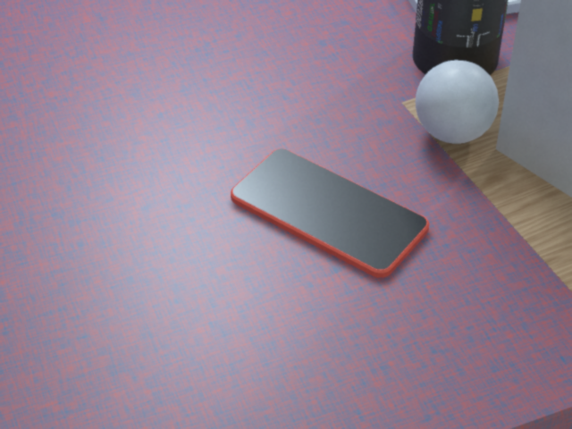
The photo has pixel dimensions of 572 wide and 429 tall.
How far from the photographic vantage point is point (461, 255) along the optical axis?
91.7 cm

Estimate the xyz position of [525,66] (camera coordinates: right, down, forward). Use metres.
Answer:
(0.181, -0.112, 0.927)

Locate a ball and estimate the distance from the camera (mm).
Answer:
(457, 102), 958 mm

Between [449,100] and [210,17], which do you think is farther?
[210,17]

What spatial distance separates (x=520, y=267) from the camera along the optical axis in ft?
2.980

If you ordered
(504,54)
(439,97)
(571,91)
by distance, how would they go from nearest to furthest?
(571,91) < (439,97) < (504,54)

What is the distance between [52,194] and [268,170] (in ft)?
0.560

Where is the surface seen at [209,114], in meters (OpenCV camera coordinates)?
(-0.064, -0.084, 1.030)

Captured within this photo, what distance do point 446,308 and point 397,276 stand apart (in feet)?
0.149

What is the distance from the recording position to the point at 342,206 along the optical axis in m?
0.942

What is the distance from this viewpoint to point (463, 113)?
0.960 m

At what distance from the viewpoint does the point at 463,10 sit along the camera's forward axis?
1005 mm

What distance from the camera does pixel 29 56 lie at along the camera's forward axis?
1084 millimetres

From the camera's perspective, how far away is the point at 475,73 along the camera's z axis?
96.6 cm

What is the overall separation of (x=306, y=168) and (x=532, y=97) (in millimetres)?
183

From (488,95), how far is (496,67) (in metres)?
0.117

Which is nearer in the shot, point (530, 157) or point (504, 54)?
point (530, 157)

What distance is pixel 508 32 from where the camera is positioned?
3.652 ft
